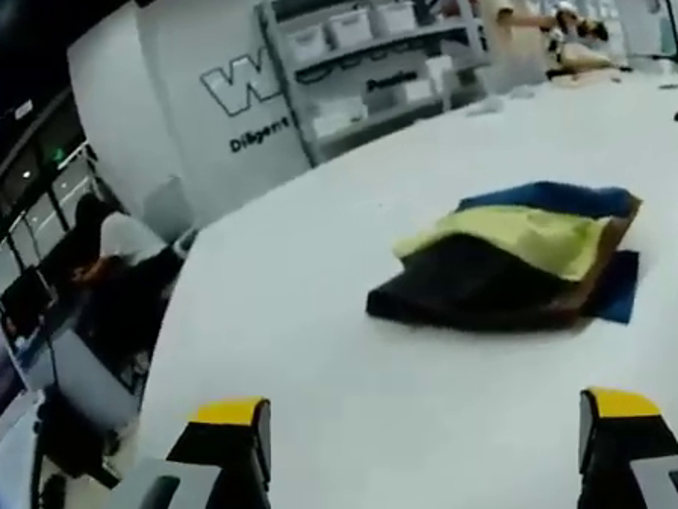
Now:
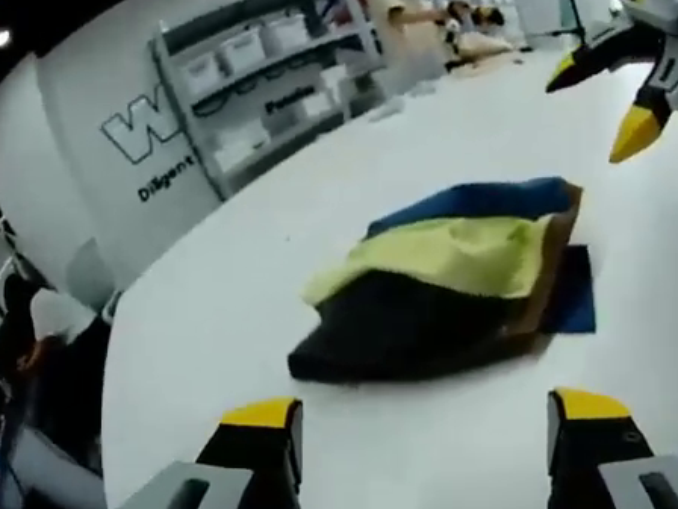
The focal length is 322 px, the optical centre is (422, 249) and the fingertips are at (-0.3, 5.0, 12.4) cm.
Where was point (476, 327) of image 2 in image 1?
[532, 297]
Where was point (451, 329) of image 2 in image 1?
[512, 294]
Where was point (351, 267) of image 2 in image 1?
[441, 230]
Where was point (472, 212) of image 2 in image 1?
[548, 206]
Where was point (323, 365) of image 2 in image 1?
[399, 304]
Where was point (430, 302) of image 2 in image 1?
[500, 269]
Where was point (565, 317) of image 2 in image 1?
[605, 305]
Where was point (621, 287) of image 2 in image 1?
[660, 292]
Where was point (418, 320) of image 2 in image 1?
[485, 282]
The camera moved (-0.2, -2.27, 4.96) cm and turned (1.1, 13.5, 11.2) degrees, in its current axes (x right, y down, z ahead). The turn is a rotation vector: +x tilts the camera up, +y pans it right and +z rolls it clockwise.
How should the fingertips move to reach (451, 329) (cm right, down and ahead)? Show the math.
Same point in image 1: (512, 294)
Lens distortion: small
Corrected for the turn = (512, 294) rotated by (-1.1, -13.5, -11.2) degrees = (442, 288)
Disparity in y = 288 - 329 = -41 px
Pixels from centre = 288 - 249 = 39 px
Depth = (focal length * move down - pixels from centre * move ahead) / disparity = (322 * (-2.27) - 39 * 4.96) / (-41) = (-730.94 - 193.44) / (-41) = -924.38 / (-41) = 22.5 cm
Right of the camera = (x - centre x) * depth / focal length = (451 - 422) * 22.5 / 322 = 2.0 cm
Down from the camera = (y - centre y) * depth / focal length = (329 - 249) * 22.5 / 322 = 5.6 cm
Offset = (right, down, depth) - fingertips = (2.0, 5.6, 22.5) - (-0.3, 5.0, 12.4) = (2.3, 0.6, 10.1) cm
Between the fingers? no
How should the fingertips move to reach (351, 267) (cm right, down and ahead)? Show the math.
Same point in image 1: (441, 230)
Lens distortion: small
Corrected for the turn = (441, 230) rotated by (-1.1, -13.5, -11.2) degrees = (361, 240)
Disparity in y = 240 - 267 = -27 px
Pixels from centre = 240 - 249 = -9 px
Depth = (focal length * move down - pixels from centre * move ahead) / disparity = (322 * (-2.27) - (-9) * 4.96) / (-27) = (-730.94 - (-44.64)) / (-27) = -686.3 / (-27) = 25.4 cm
Right of the camera = (x - centre x) * depth / focal length = (351 - 422) * 25.4 / 322 = -5.6 cm
Down from the camera = (y - centre y) * depth / focal length = (267 - 249) * 25.4 / 322 = 1.4 cm
Offset = (right, down, depth) - fingertips = (-5.6, 1.4, 25.4) - (-0.3, 5.0, 12.4) = (-5.3, -3.6, 13.0) cm
Between the fingers? no
